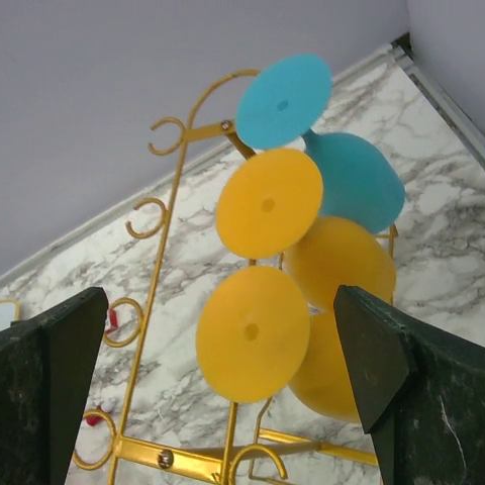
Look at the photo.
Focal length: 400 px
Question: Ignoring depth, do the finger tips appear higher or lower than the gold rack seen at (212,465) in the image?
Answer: Higher

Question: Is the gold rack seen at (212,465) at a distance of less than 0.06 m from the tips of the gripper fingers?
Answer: No

